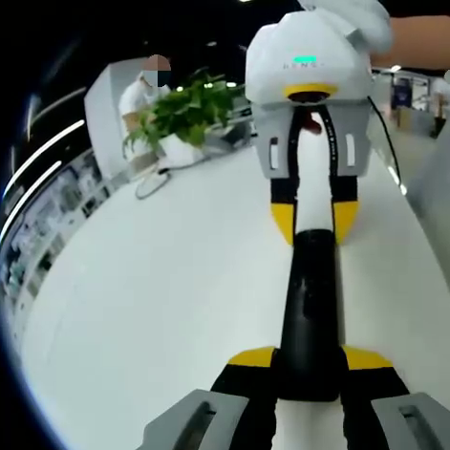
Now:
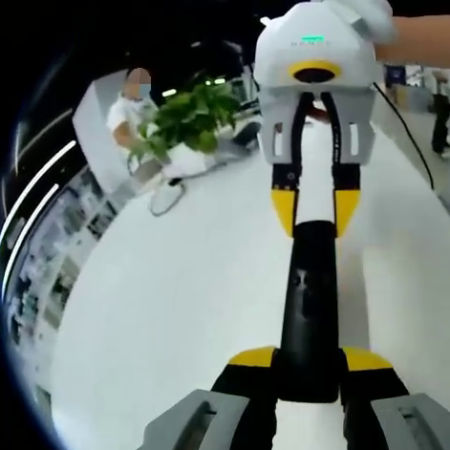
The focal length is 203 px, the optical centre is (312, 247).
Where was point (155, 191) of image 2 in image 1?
[145, 178]
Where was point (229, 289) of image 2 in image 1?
[173, 259]
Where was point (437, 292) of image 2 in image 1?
[377, 283]
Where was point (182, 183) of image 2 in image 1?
[169, 172]
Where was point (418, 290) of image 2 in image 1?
[354, 279]
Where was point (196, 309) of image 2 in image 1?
[143, 275]
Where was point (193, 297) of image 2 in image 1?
[144, 265]
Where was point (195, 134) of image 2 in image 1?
[186, 126]
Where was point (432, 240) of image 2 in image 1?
[384, 231]
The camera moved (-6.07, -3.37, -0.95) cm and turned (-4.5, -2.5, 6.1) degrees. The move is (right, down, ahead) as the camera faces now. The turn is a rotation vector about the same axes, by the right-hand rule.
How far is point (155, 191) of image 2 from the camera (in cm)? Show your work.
Same point in image 1: (145, 178)
Lens distortion: too large to triangulate
Depth by eye ≈ 62.6 cm
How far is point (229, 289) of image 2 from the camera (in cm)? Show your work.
Same point in image 1: (173, 259)
Lens distortion: too large to triangulate
Depth by eye ≈ 22.6 cm
